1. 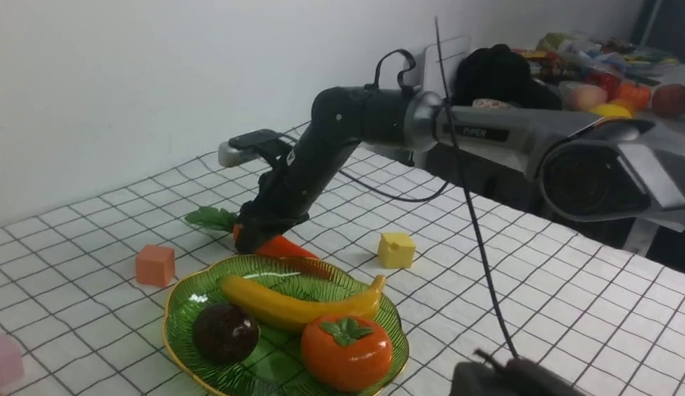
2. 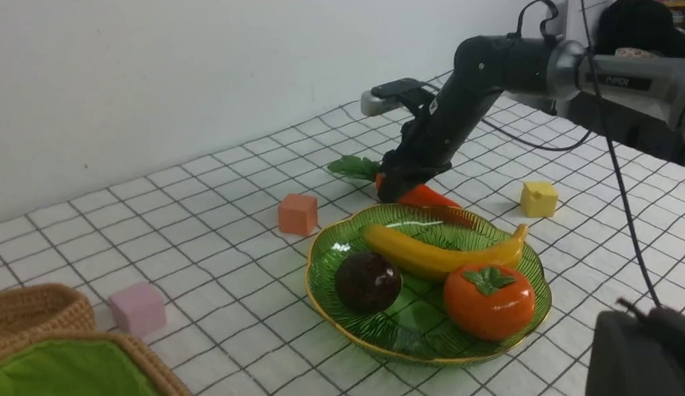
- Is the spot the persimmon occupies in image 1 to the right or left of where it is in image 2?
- Left
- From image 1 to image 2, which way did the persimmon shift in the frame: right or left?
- Right
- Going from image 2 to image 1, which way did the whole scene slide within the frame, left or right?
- Left
